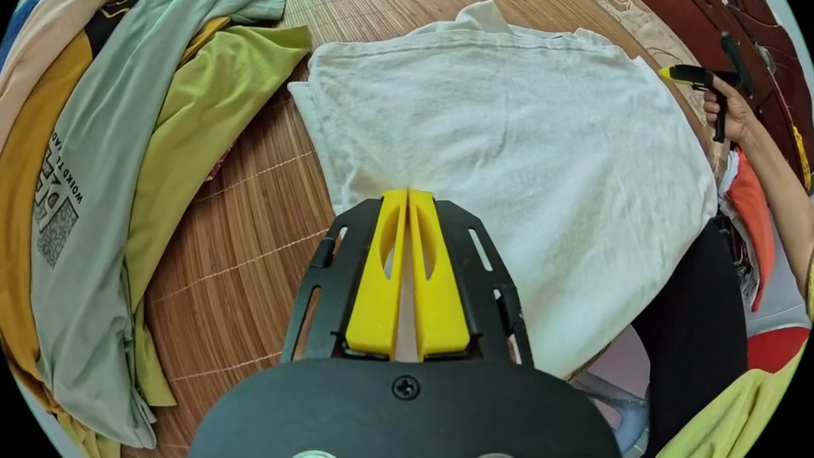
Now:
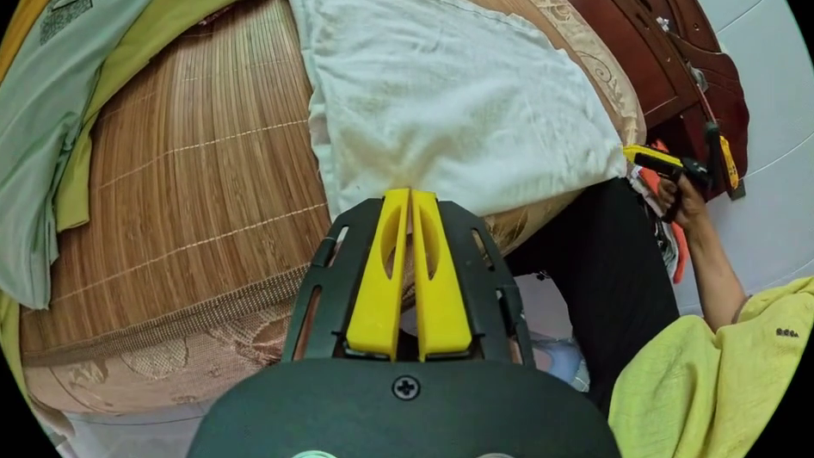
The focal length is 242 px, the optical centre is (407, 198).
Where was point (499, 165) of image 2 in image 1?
[587, 311]
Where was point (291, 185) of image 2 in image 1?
hidden
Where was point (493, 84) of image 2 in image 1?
[582, 176]
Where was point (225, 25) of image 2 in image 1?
[236, 172]
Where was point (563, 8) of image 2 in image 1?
out of view
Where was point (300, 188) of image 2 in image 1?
hidden
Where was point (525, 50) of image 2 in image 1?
[606, 84]
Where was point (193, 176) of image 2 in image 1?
hidden
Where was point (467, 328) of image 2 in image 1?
on the gripper
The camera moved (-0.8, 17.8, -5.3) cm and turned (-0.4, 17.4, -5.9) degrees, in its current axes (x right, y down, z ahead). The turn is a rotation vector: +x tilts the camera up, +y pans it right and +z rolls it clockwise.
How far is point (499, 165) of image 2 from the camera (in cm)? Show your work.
Match in image 1: (587, 311)
Lens distortion: too large to triangulate
Depth by eye: about 30.1 cm
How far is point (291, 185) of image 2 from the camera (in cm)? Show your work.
Match in image 1: hidden, so can't triangulate
Depth by eye: about 19.9 cm
